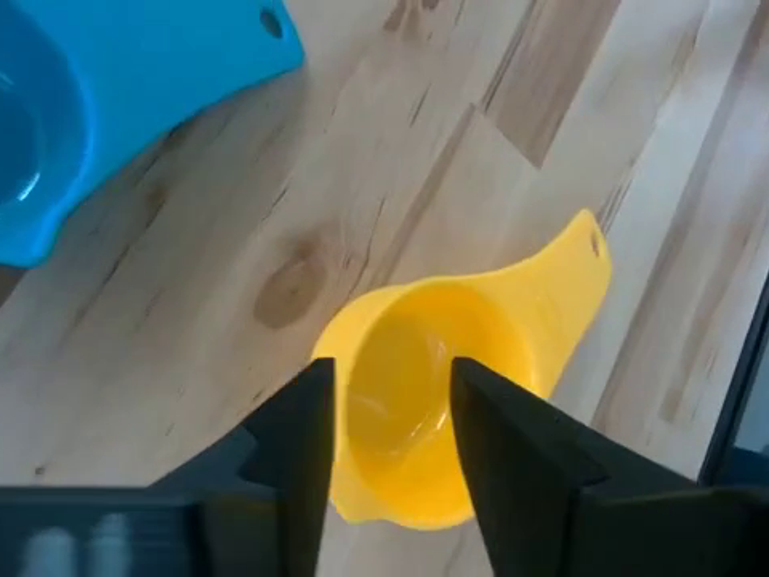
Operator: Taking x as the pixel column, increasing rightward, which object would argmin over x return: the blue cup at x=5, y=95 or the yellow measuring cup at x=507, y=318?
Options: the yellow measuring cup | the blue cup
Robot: the blue cup
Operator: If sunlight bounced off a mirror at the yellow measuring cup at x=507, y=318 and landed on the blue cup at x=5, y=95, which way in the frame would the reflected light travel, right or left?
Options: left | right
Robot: left
